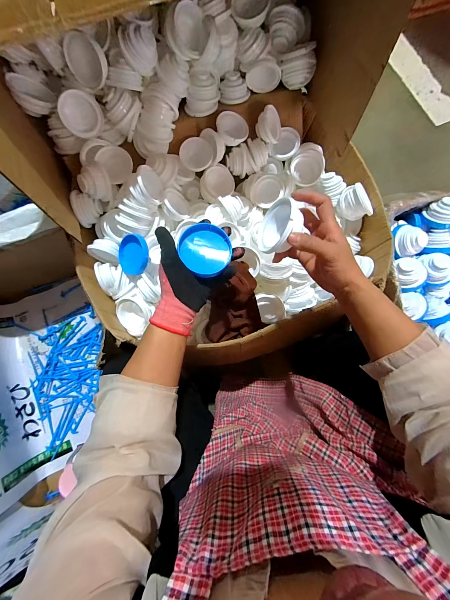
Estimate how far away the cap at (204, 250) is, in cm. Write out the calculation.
Opposite edges: (204, 222), (204, 278)
Real span: about 8.5 cm
Span in pixels = 278 - 222 = 56 px
Focal length: about 240 px
Depth = focal length * real span / span in pixels = 240 * 8.5 / 56 = 36.4 cm
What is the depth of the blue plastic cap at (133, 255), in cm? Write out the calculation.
Opposite edges: (133, 233), (133, 276)
Real span: about 8.7 cm
Span in pixels = 276 - 233 = 43 px
Depth = focal length * real span / span in pixels = 240 * 8.7 / 43 = 48.6 cm
